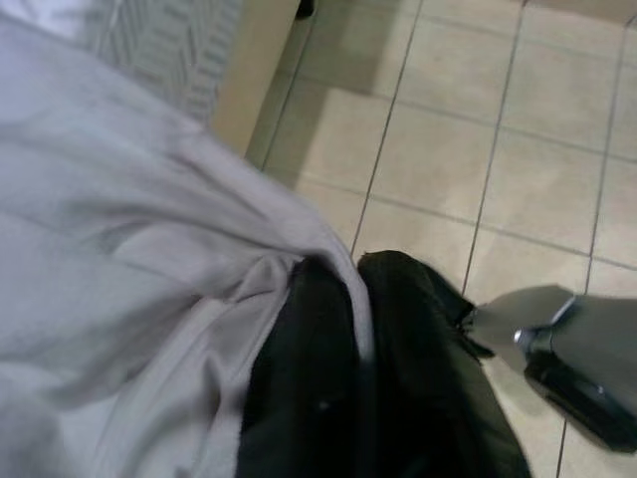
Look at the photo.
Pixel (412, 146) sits 73.0 cm from the camera.
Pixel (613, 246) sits 70.1 cm from the camera.
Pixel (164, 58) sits 34.1 cm from the camera.
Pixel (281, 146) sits 72.4 cm from the camera.
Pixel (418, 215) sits 70.2 cm from the camera.
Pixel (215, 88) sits 43.2 cm from the camera.
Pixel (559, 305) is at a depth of 37.3 cm.
